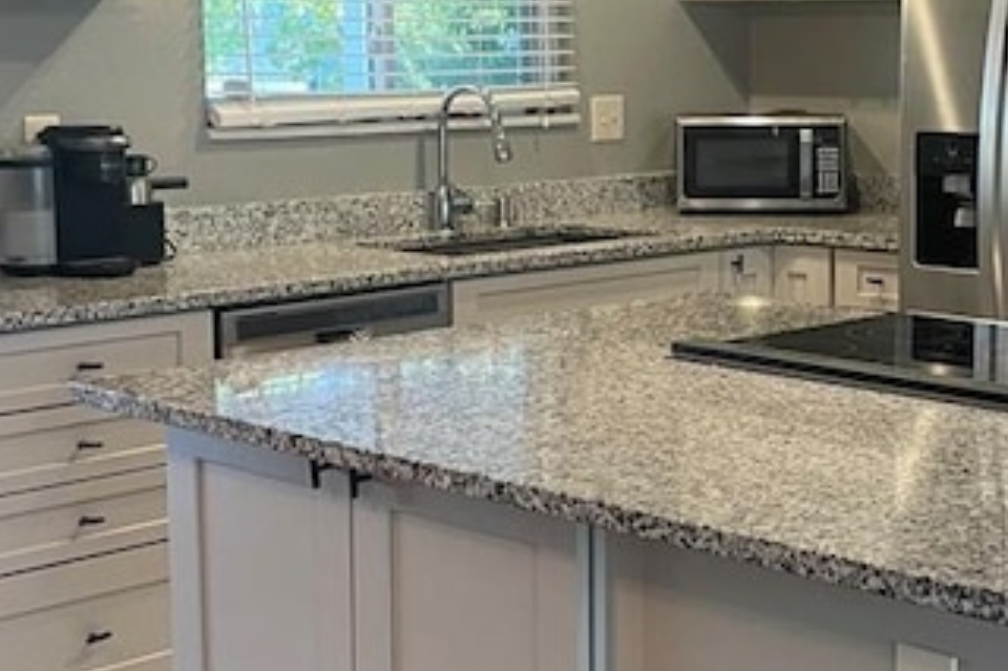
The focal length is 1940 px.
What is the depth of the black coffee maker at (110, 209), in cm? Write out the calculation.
Opposite edges: (107, 124), (107, 276)
Actual size ~ 30.7 cm
Size in pixels = 276 - 124 = 152 px
Depth = focal length * actual size / size in pixels = 1940 * 30.7 / 152 = 391.8 cm
